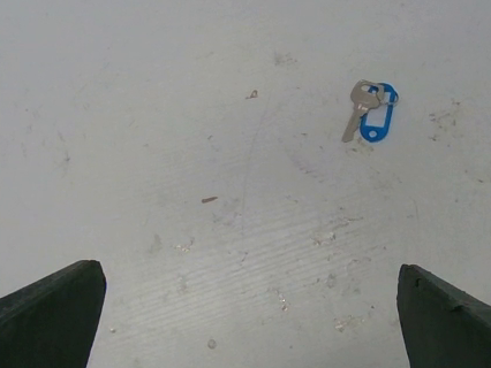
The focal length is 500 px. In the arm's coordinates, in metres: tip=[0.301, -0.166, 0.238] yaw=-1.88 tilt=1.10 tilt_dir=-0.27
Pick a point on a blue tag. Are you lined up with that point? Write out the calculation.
Blue tag: pixel (371, 133)
Going straight down, the gripper lands at: (284, 304)
Error right in the image ≈ 0.068 m
Error up in the image ≈ 0.131 m
Image right, in the arm's axes = (cos(yaw), sin(yaw)) = (cos(-1.88), sin(-1.88)) = (-0.304, -0.953)
Image up, in the arm's axes = (-sin(yaw), cos(yaw)) = (0.953, -0.304)
Move = error right × image right + error up × image up = 0.068 × (-0.304, -0.953) + 0.131 × (0.953, -0.304) = (0.104, -0.105) m
New position = tip + move = (0.301, -0.166) + (0.104, -0.105) = (0.405, -0.271) m
Distance to move = √(0.104² + (-0.105)²) = 0.148 m
Lined up (within 0.02 m)? 0.148 ≥ 0.02, so no
